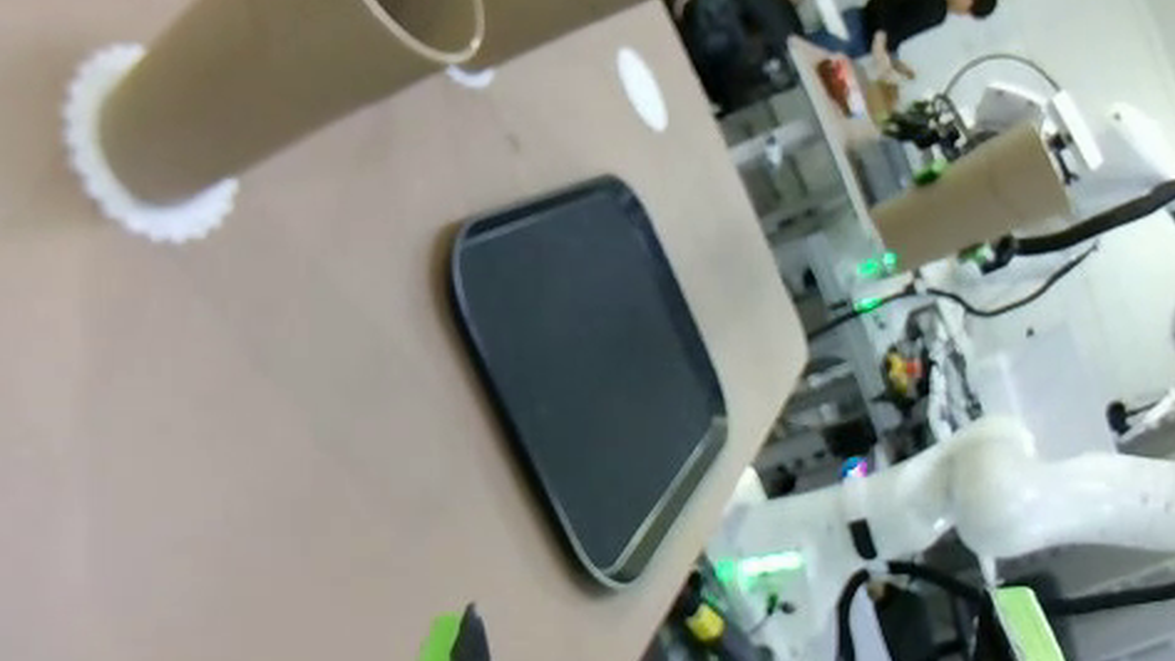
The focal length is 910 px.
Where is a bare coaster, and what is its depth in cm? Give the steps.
Pixel: (642, 88)
Endpoints: (621, 47), (662, 129)
Size in the image = √((662 - 621)² + (129 - 47)²) = 92 px
True size ≈ 10.2 cm
Depth = focal length × true size / size in the image = 910 × 10.2 / 92 = 100.9 cm
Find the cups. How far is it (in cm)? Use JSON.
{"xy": [284, 26], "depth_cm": 27.9}
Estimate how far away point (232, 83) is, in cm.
29.6
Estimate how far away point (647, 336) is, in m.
0.76
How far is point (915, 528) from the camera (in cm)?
104.0
